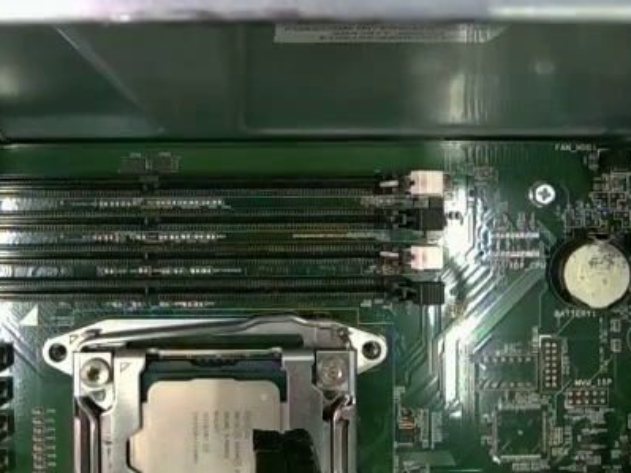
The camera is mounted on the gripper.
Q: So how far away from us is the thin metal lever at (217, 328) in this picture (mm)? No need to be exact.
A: 185 millimeters
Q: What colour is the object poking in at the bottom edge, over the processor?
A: It is black.
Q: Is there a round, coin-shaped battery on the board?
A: Yes, there is a round silver one on the right side of the board.
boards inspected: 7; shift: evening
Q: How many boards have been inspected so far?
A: 7 boards have been inspected.
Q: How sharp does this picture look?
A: Somewhat soft and low-resolution.
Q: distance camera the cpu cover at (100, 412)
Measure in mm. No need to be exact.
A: 181 millimeters
